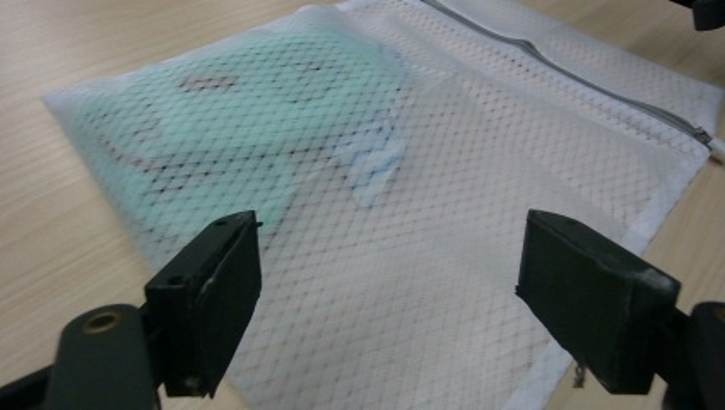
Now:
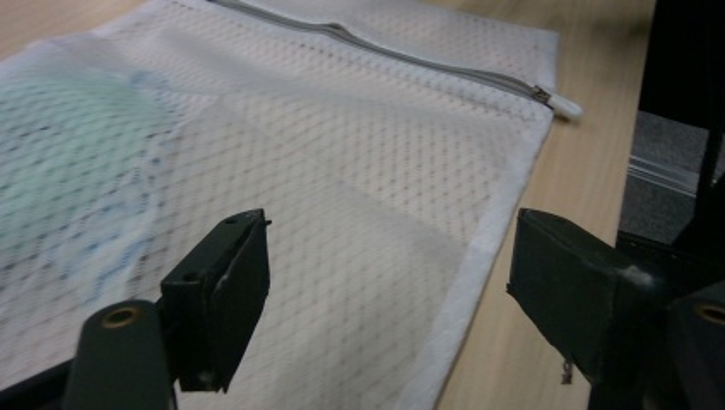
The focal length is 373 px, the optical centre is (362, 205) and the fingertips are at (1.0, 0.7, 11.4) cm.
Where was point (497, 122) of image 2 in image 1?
[659, 148]
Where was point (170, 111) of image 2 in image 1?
[415, 76]
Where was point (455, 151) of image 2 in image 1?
[626, 159]
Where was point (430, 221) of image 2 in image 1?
[597, 203]
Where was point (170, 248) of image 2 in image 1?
[414, 168]
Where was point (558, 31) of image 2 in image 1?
[721, 88]
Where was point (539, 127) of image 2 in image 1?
[696, 161]
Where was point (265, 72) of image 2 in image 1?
[468, 65]
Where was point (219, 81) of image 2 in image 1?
[444, 63]
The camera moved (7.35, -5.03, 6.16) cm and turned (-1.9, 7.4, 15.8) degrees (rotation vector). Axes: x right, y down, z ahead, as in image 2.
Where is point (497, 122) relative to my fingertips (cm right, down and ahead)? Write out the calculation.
Same point in image 1: (659, 148)
Lens distortion: small
With the camera's turn undone = (659, 148) rotated by (1.9, -7.4, -15.8) degrees = (564, 74)
Disparity in x = 564 - 497 = 67 px
Pixels from centre = 564 - 362 = 202 px
Depth = (focal length * move right - pixels from centre * move ahead) / disparity = (373 * 7.35 - 202 * 6.16) / 67 = (2741.55 - 1244.32) / 67 = 1497.23 / 67 = 22.3 cm
Right of the camera = (x - centre x) * depth / focal length = (497 - 362) * 22.3 / 373 = 8.1 cm
Down from the camera = (y - centre y) * depth / focal length = (122 - 205) * 22.3 / 373 = -5.0 cm
From the fingertips = (right, down, depth) - fingertips = (8.1, -5.0, 22.3) - (1.0, 0.7, 11.4) = (7.1, -5.7, 10.9) cm
Would the fingertips close on that exact spot? no
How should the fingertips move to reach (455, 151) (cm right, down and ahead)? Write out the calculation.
Same point in image 1: (626, 159)
Lens distortion: small
With the camera's turn undone = (626, 159) rotated by (1.9, -7.4, -15.8) degrees = (540, 91)
Disparity in x = 540 - 455 = 85 px
Pixels from centre = 540 - 362 = 178 px
Depth = (focal length * move right - pixels from centre * move ahead) / disparity = (373 * 7.35 - 178 * 6.16) / 85 = (2741.55 - 1096.48) / 85 = 1645.07 / 85 = 19.4 cm
Right of the camera = (x - centre x) * depth / focal length = (455 - 362) * 19.4 / 373 = 4.8 cm
Down from the camera = (y - centre y) * depth / focal length = (151 - 205) * 19.4 / 373 = -2.8 cm
From the fingertips = (right, down, depth) - fingertips = (4.8, -2.8, 19.4) - (1.0, 0.7, 11.4) = (3.8, -3.5, 8.0) cm
Would the fingertips close on that exact spot? no
